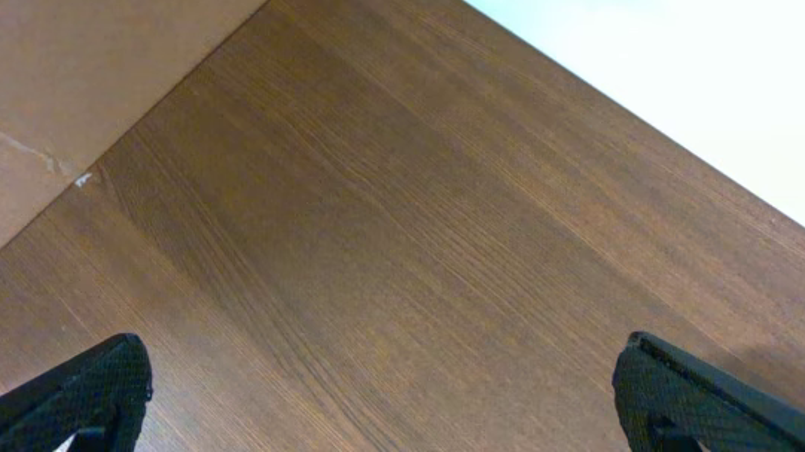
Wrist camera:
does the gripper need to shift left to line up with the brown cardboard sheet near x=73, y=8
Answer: yes
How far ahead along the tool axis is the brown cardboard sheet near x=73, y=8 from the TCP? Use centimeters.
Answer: about 34.5 centimeters
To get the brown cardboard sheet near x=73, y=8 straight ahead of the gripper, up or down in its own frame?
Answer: up
